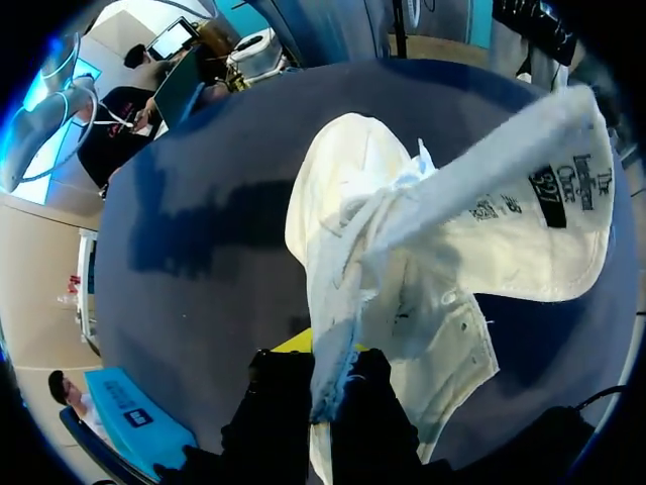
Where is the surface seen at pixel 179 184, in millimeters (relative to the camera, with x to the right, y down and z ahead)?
(-248, -110, 301)

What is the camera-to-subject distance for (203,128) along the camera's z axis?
0.312 metres

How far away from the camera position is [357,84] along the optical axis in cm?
23.1

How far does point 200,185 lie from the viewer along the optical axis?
281 mm

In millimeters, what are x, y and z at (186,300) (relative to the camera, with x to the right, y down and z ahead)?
(-192, 76, 254)

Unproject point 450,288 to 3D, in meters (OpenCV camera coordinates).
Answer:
(0.110, 0.035, 0.155)

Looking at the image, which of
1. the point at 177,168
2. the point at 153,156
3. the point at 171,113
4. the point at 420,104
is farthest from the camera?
the point at 171,113

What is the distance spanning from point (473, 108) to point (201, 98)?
41.63 inches

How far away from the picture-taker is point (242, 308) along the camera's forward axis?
0.737 feet

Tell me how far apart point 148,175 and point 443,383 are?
63.1 centimetres

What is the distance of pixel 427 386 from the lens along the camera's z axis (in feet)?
0.490

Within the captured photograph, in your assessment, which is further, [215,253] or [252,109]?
[252,109]

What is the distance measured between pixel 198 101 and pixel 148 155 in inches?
21.16

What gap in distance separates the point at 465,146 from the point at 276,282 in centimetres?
26.1

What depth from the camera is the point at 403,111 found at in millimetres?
207

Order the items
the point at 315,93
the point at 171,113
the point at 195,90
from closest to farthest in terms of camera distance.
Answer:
1. the point at 315,93
2. the point at 171,113
3. the point at 195,90

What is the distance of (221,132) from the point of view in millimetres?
289

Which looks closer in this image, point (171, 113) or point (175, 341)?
point (175, 341)

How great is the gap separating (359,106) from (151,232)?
1.332 ft

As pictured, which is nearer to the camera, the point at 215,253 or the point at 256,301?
the point at 256,301

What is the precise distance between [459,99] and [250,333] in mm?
394

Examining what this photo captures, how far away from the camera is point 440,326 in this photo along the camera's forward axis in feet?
0.510

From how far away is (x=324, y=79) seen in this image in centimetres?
24.9
